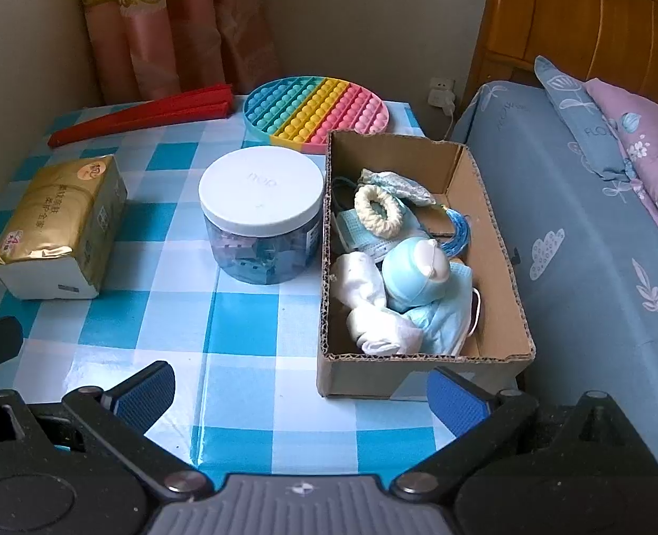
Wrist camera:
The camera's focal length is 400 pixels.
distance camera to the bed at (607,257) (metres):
0.537
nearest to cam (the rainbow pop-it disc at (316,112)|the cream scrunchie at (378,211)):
cream scrunchie
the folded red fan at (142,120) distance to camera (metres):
0.451
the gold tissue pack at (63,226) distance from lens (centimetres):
26.3
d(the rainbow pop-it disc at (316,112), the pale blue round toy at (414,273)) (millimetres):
320
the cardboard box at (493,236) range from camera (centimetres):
28.0
